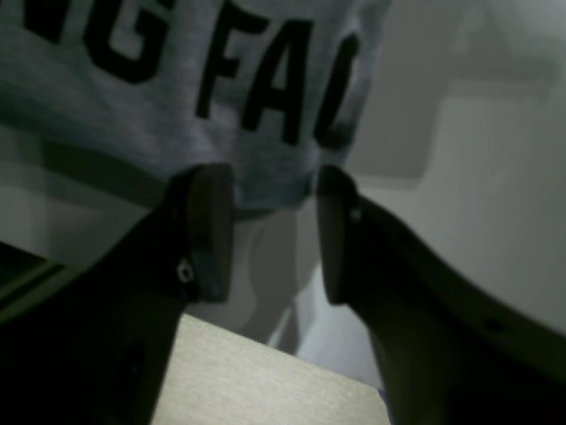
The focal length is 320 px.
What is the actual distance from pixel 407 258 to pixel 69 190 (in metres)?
0.136

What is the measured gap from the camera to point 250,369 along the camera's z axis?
1055mm

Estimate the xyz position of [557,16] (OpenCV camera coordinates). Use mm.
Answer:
(95, -68, 113)

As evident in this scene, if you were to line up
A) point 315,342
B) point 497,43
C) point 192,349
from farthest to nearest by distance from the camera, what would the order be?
point 192,349 > point 315,342 > point 497,43

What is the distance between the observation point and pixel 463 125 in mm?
125

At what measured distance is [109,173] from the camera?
134 mm

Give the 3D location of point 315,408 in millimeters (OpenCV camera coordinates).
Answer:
(110, 662, 1090)

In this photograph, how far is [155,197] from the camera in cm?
13.8

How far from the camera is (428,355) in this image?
63 mm

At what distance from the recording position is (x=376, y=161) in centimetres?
13.0

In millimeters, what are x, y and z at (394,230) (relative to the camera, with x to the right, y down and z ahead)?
(27, 4, 79)

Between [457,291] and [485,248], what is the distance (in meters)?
0.095

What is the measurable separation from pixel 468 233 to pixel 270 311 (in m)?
0.093

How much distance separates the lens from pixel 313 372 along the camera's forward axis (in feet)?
3.443

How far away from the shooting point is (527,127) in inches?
4.90

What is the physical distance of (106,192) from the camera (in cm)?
13.6

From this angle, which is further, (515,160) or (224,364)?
(224,364)

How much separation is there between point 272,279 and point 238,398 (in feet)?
3.707

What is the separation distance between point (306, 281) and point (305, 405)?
1127 millimetres

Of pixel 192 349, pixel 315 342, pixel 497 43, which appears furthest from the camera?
pixel 192 349

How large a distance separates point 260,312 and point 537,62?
148 mm

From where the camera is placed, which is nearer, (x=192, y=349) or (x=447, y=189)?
(x=447, y=189)

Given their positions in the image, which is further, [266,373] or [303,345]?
[266,373]
